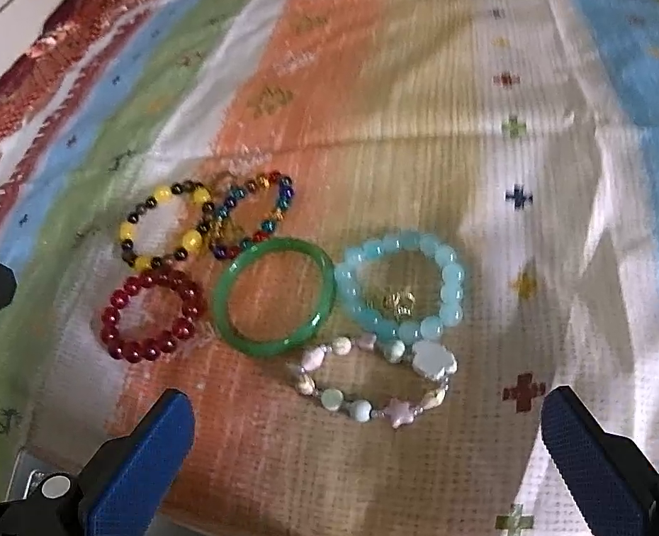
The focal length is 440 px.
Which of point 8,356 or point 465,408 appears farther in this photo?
point 8,356

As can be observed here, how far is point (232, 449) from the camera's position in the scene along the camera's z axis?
20.6 centimetres

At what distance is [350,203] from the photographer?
268 millimetres

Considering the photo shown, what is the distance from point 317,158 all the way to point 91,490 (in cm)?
26.0

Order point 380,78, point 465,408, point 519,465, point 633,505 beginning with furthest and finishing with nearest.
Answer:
1. point 380,78
2. point 465,408
3. point 519,465
4. point 633,505

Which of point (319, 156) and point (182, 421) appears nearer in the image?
point (182, 421)

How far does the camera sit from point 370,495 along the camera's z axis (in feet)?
0.575

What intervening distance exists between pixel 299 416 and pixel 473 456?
86 mm

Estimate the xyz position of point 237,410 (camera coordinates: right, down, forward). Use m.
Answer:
(-0.049, 0.074, 0.216)

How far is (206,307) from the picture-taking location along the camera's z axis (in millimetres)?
259

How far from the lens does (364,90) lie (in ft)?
1.051

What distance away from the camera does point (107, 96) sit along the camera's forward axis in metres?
0.474

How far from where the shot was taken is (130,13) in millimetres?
645

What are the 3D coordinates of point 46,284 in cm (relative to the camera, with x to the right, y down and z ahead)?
(-24.3, 1.3, 31.5)

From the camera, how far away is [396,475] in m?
0.177

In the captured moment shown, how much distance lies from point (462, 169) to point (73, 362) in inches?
11.34

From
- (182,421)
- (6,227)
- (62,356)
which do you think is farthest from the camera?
(6,227)

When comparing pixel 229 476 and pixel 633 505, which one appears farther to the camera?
pixel 229 476

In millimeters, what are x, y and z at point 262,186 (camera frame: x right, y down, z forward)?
(-47, -57, 297)

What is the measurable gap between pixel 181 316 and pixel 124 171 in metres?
0.180

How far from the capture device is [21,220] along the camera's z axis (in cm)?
39.0

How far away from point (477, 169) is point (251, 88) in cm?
22.6

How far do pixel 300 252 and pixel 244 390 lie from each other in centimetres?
8.7
